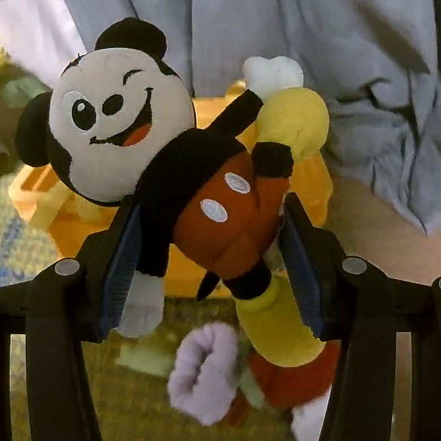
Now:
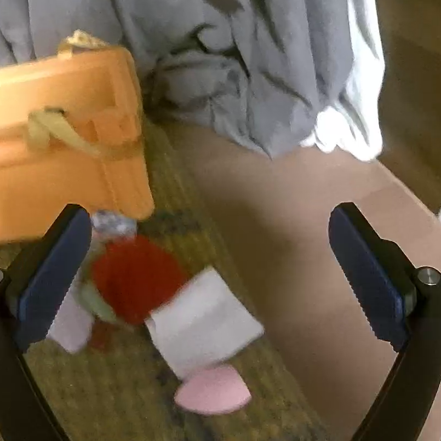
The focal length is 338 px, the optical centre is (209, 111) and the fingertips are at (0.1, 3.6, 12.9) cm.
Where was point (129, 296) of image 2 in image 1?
[285, 385]
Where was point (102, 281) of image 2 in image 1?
[263, 371]
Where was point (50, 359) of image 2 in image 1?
[179, 426]
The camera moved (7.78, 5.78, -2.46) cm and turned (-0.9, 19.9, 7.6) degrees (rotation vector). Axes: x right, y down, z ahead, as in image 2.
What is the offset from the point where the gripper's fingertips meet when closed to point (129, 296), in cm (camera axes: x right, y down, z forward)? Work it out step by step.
Same point in image 1: (285, 385)
Lens distortion: too large to triangulate
Depth by eye ≈ 22.3 cm
Right of the camera ≈ -6.1 cm
Down from the camera ≈ 14.0 cm
Offset = (right, down, depth) − fingertips = (-6.1, 14.0, 22.3) − (0.1, 3.6, 12.9) = (-6.2, 10.4, 9.4) cm
Between the fingers? no
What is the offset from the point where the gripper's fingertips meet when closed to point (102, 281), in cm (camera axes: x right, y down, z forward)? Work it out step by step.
Same point in image 1: (263, 371)
Lens distortion: too large to triangulate
Depth by eye ≈ 22.8 cm
Right of the camera ≈ -8.3 cm
Down from the camera ≈ 13.1 cm
Offset = (right, down, depth) − fingertips = (-8.3, 13.1, 22.8) − (0.1, 3.6, 12.9) = (-8.4, 9.5, 9.9) cm
Between the fingers? no
